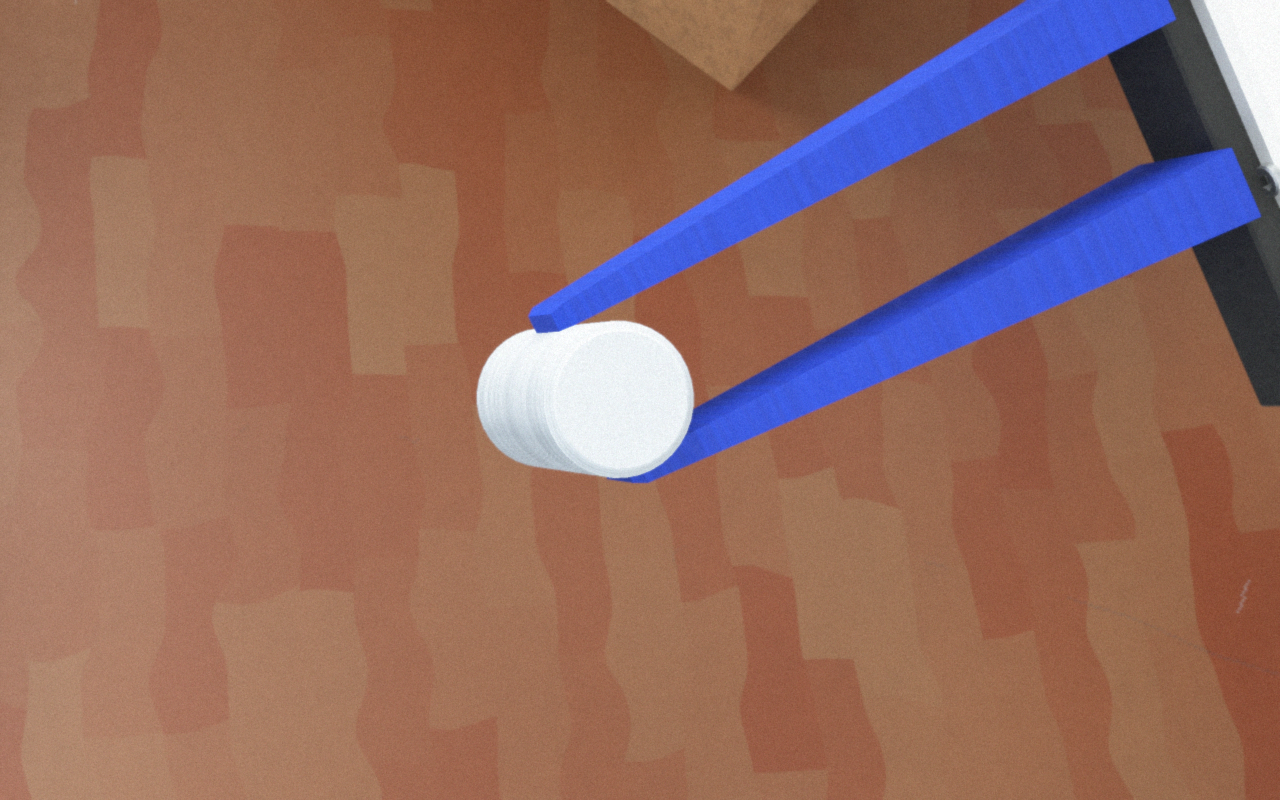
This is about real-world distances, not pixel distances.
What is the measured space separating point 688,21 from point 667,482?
0.115 metres

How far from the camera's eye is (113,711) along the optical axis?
432 mm

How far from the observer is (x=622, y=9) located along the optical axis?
528mm

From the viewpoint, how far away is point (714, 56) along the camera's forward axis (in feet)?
1.700

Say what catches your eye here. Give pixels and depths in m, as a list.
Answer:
- cylinder (587,399): 0.270 m

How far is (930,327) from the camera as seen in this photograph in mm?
294

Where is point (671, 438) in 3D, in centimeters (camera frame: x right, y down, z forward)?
(0.4, 0.5, 27.3)

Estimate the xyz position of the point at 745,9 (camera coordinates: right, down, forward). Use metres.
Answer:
(0.024, -0.090, 0.498)

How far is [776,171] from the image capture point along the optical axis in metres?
0.290

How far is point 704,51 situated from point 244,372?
0.136 metres

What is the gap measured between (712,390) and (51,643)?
0.499ft

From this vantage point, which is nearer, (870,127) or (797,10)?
(870,127)

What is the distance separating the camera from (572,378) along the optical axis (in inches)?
10.59

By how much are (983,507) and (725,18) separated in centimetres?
12.8

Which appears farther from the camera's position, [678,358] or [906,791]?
[906,791]

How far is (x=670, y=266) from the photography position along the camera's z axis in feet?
0.934

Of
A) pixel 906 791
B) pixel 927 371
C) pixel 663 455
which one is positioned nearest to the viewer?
pixel 663 455

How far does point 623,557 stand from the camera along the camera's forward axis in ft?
1.523
